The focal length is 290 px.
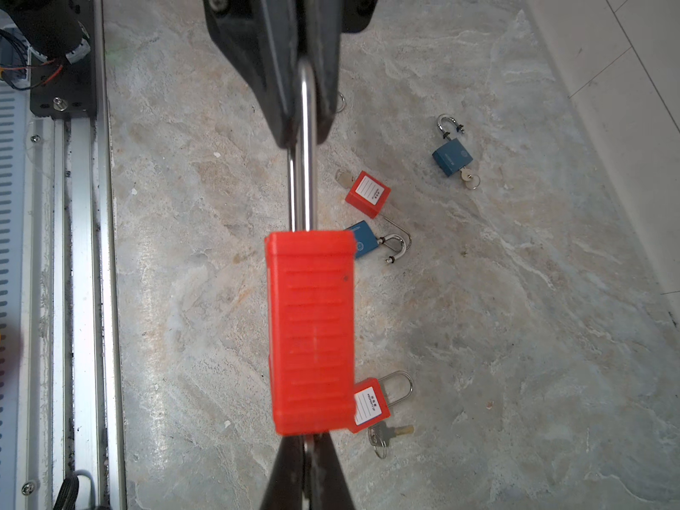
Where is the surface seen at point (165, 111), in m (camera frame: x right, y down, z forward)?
(-0.236, -0.180, 0.367)

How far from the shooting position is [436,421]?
33.8cm

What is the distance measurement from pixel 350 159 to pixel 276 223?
0.14m

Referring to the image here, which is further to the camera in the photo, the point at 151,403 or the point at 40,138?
the point at 40,138

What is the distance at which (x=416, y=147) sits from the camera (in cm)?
45.1

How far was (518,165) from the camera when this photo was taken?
0.49 metres

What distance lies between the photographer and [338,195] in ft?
1.29

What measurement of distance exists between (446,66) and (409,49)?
0.07m

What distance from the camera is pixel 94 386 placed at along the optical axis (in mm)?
253

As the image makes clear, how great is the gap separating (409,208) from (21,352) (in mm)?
474

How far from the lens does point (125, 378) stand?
0.27 m

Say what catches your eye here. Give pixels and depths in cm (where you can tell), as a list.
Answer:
- blue padlock [362, 240]
- key [307, 443]: 7.5 cm

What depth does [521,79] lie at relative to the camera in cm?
54.7

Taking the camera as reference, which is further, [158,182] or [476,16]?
[476,16]

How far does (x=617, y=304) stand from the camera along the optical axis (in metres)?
0.46

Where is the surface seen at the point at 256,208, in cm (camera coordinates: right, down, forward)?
(-11.0, -5.4, 35.8)

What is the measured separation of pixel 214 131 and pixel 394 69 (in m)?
0.30

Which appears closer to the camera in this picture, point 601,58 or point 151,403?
point 151,403
